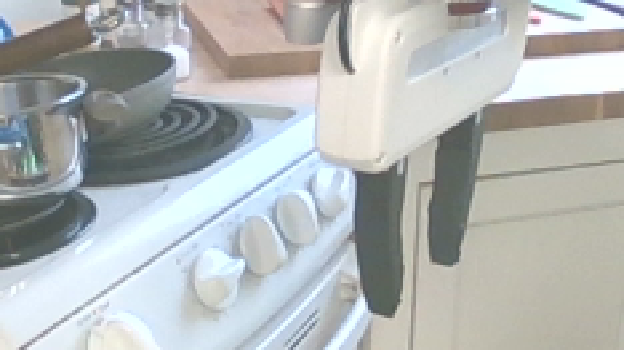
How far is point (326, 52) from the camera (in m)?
0.501
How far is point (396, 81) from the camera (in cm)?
50.3
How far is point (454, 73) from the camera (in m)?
0.561
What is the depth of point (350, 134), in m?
0.502
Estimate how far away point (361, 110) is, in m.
0.496
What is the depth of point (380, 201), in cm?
55.3
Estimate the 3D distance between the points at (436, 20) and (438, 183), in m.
0.140
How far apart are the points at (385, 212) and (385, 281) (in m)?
0.044
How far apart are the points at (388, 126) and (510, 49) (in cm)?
16.1
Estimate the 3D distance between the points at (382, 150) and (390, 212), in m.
0.055
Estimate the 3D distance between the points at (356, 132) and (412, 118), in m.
0.043
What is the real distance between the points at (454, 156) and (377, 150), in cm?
14.1
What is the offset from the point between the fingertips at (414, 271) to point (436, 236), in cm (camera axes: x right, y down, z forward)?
1.9, -2.0, 3.0
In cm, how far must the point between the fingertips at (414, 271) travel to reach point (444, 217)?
4.5
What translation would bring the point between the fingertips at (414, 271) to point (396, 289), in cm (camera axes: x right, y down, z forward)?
-1.9, 0.8, -4.6
